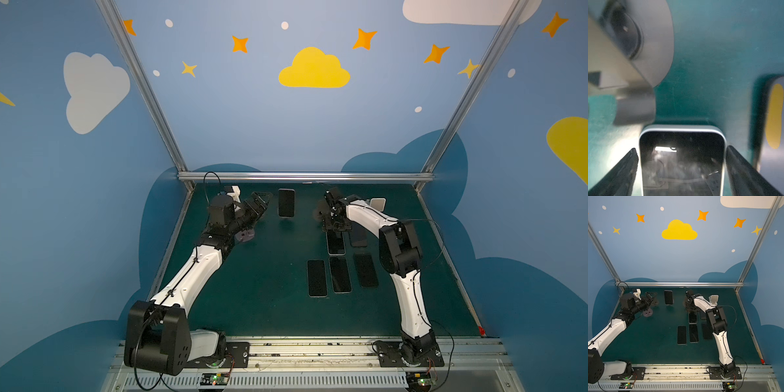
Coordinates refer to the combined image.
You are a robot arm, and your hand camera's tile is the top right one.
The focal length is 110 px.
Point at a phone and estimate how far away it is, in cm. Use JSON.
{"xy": [682, 169], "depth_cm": 9.6}
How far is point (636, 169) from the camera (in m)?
0.09
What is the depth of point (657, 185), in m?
0.10
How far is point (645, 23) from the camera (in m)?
0.09
